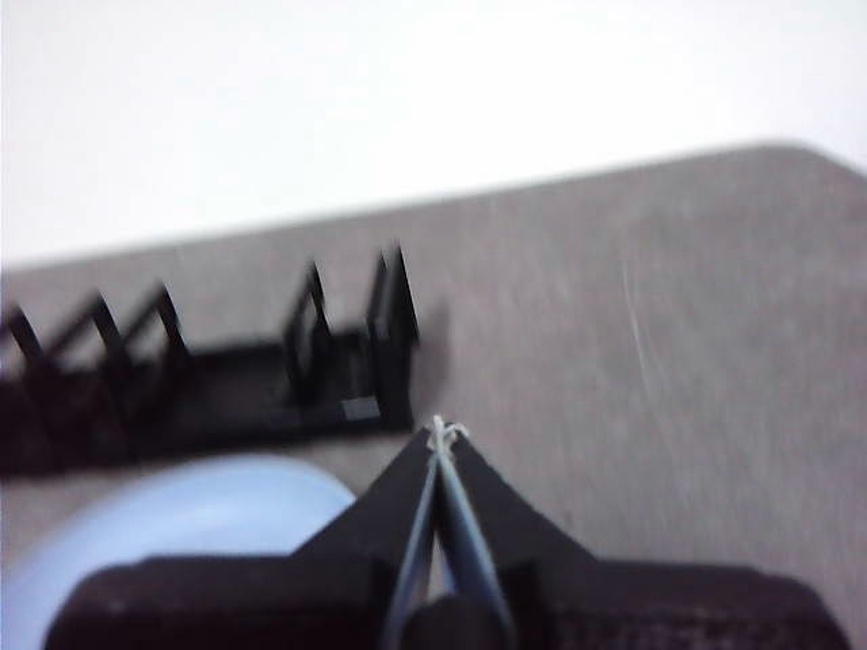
- Alignment to the blue plate seen at (178,535), two components please: lateral and vertical. No need to be exact.
- left 146 mm, down 159 mm
- Distance the end effector must still advance to draw level with the blue plate seen at (178,535)? No need to be exact.
- 158 mm
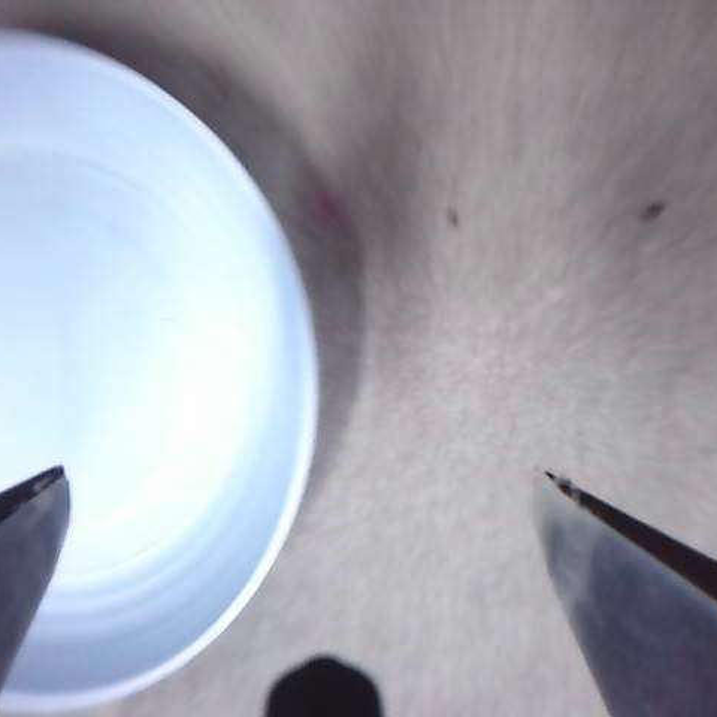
- Distance the end effector must still advance to draw level with the blue plate seen at (50,360)? No need to be exact.
- 94 mm
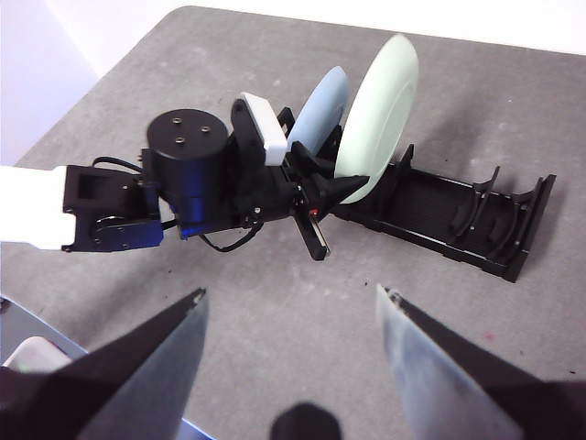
- Distance the end effector must still advance to draw level with the green plate seen at (377,104)? No need to be exact.
- 282 mm
